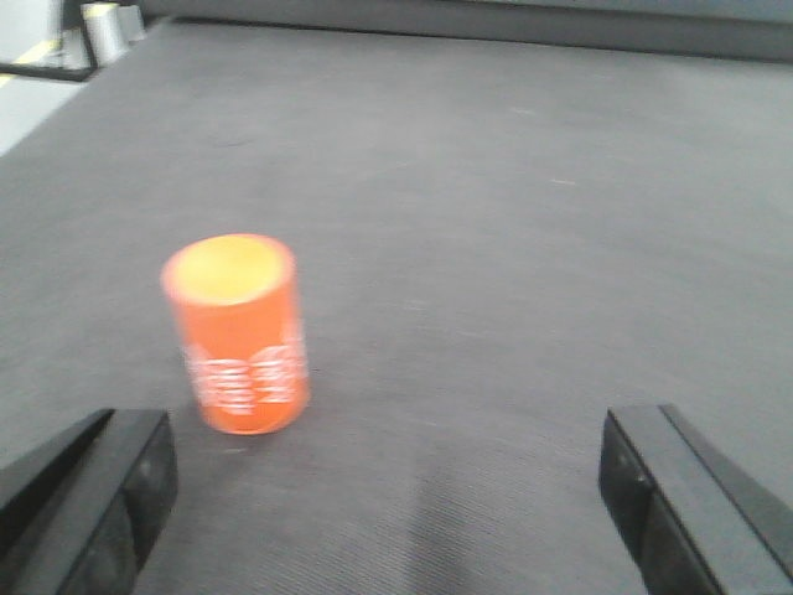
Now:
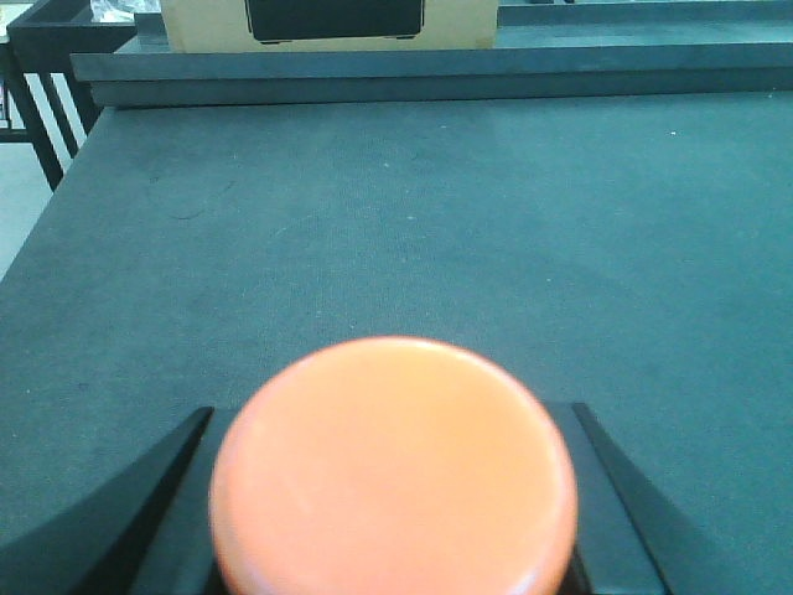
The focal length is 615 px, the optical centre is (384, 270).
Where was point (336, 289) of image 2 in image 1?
[443, 268]
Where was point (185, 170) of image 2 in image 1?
[240, 90]
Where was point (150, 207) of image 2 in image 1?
[182, 127]
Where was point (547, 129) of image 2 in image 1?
[758, 94]
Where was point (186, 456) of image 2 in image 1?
on the gripper
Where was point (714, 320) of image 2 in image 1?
out of view
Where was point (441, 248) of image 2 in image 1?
[617, 229]
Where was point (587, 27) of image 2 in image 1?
out of view
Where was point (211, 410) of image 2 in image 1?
on the gripper
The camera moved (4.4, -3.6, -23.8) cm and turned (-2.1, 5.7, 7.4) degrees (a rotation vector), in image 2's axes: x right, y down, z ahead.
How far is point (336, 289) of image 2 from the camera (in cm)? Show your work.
Same point in image 1: (443, 268)
Lens distortion: small
With the camera's turn undone = (443, 268) rotated by (2.1, -5.7, -7.4) degrees = (380, 242)
Shift in y = 242 − 289 = -47 px
Pixels from centre = 242 − 270 = -28 px
Depth = (focal length × move down − pixels from centre × move ahead) / shift = (615 × (-3.6) − (-28) × (-23.8)) / (-47) = (-2214 − 666.4) / (-47) = -2880.4 / (-47) = 61.3 cm
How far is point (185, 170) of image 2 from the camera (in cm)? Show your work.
Same point in image 1: (240, 90)
Lens distortion: small
With the camera's turn undone = (240, 90) rotated by (2.1, -5.7, -7.4) degrees = (147, 84)
Shift in y = 84 − 170 = -86 px
Pixels from centre = 84 − 270 = -186 px
Depth = (focal length × move down − pixels from centre × move ahead) / shift = (615 × (-3.6) − (-186) × (-23.8)) / (-86) = (-2214 − 4426.8) / (-86) = -6640.8 / (-86) = 77.2 cm
